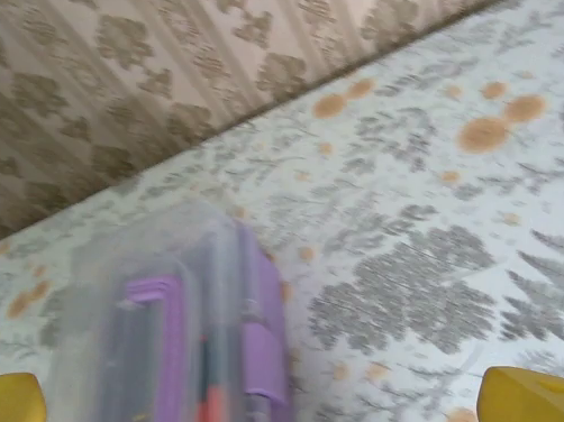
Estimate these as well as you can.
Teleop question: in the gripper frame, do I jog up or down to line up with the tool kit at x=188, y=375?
down
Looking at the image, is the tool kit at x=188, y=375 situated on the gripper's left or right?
left
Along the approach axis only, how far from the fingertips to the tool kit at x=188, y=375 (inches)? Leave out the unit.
5.3
